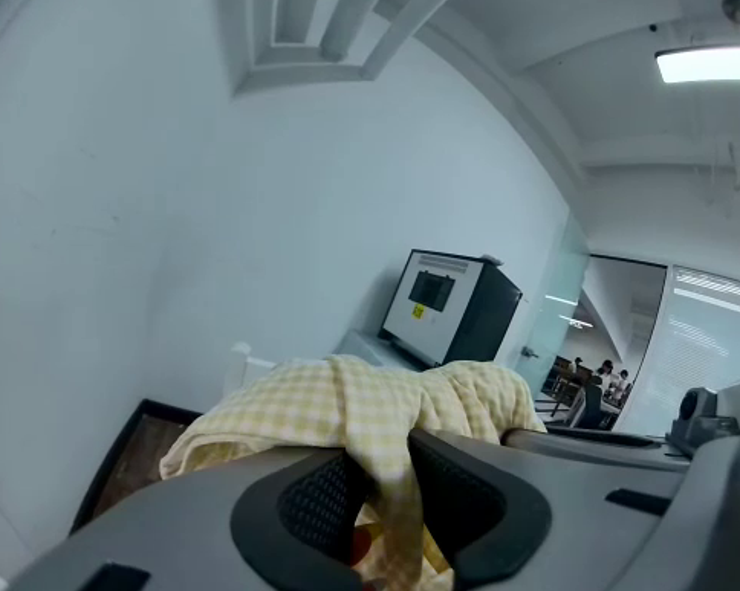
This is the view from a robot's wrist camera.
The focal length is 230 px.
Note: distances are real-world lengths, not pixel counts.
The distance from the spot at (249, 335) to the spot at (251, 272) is 11.4 inches.
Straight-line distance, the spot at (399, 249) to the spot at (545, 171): 62.4 inches.
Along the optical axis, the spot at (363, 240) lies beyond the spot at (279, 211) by 6.3 inches.
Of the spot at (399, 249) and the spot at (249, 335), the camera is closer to the spot at (249, 335).
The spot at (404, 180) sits 44.9 inches from the camera.
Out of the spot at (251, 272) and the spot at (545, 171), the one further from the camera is the spot at (545, 171).
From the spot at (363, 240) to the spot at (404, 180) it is 15.3 inches.
